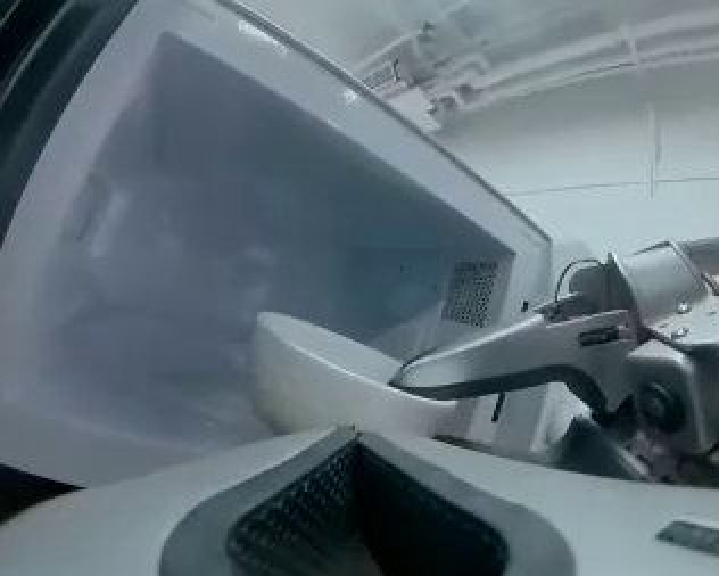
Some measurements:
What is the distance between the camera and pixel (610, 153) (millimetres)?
1824 mm.

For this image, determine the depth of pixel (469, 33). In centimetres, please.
239.3 cm.

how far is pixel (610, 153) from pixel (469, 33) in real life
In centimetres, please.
158.0 cm.

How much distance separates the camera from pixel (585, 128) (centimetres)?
199.9 cm.

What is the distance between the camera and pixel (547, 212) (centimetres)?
207.3 cm.

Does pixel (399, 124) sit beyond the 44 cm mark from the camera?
No.

